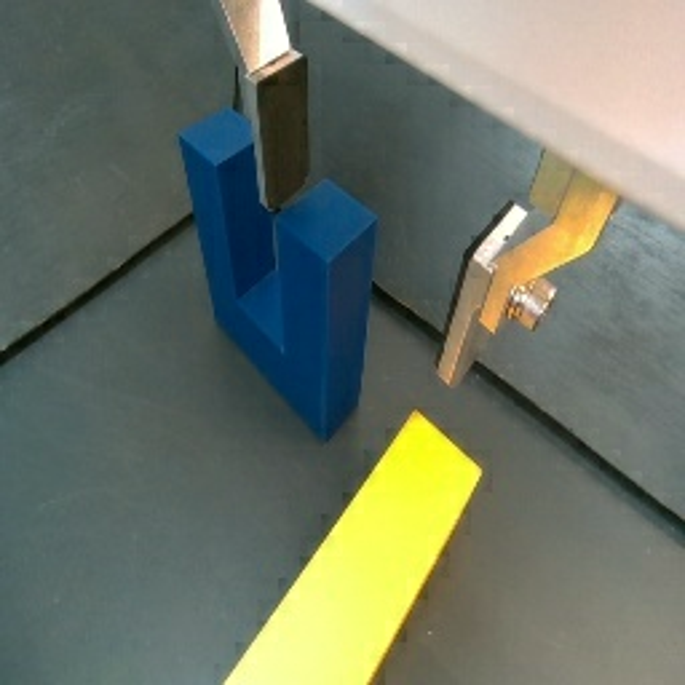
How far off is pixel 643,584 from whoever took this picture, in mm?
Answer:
202 millimeters
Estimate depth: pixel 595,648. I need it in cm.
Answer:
18.7 centimeters
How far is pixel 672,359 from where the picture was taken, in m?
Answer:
0.214 meters
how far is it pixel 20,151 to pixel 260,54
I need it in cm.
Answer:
20.6 centimeters
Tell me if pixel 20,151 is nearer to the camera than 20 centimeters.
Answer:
no
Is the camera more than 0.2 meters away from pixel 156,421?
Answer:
yes
